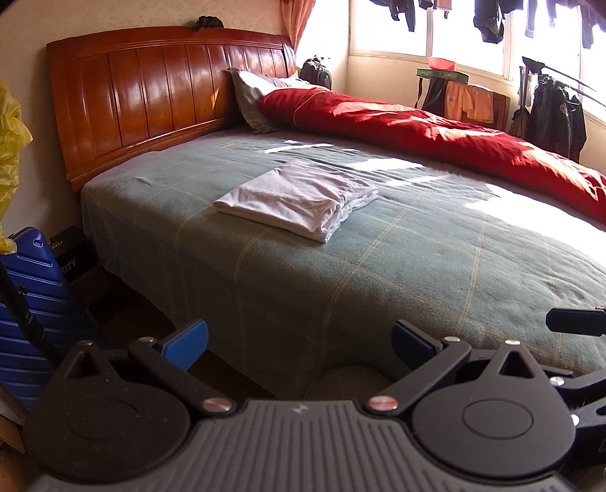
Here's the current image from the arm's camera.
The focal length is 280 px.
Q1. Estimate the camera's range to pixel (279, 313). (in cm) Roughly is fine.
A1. 40 cm

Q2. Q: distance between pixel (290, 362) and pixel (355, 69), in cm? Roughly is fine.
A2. 288 cm

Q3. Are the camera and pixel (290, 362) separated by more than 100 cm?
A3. Nope

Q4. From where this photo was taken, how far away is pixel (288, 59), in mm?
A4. 1515 mm

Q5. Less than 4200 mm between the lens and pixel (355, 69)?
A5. Yep

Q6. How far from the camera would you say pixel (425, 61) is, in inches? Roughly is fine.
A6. 77 in

